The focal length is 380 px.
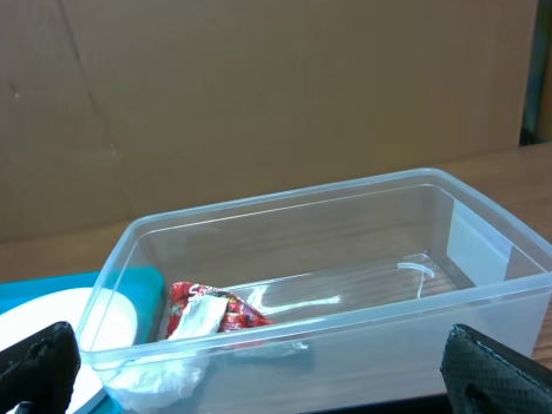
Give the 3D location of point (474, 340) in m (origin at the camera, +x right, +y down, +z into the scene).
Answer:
(0.043, 0.029, 0.085)

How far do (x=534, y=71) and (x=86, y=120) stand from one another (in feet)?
2.407

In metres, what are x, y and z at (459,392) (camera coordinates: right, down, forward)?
(0.042, 0.043, 0.090)

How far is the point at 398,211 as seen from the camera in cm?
41.0

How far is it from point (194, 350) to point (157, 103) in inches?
16.78

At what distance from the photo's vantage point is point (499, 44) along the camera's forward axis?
604mm

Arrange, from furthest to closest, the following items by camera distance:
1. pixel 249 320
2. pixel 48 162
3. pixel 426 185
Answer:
pixel 48 162 → pixel 426 185 → pixel 249 320

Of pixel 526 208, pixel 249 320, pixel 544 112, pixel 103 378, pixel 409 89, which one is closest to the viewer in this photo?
pixel 103 378

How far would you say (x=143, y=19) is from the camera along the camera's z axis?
1.672ft

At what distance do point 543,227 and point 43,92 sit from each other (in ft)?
2.201

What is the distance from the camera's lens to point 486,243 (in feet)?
1.065

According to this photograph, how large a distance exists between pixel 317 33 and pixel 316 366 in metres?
0.469

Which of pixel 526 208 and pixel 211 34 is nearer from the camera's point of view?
pixel 526 208

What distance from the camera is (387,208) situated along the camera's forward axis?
16.05 inches

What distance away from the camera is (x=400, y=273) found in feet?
1.340

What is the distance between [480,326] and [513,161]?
477mm

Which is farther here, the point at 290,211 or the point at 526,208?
the point at 526,208

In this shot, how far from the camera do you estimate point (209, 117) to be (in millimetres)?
579

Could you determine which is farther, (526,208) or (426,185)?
(526,208)

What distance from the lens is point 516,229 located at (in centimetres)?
28.8

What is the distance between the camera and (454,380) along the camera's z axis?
92mm

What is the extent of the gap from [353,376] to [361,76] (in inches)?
18.22

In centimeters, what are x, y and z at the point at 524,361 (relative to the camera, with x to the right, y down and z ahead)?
(4.7, 2.9, 7.5)
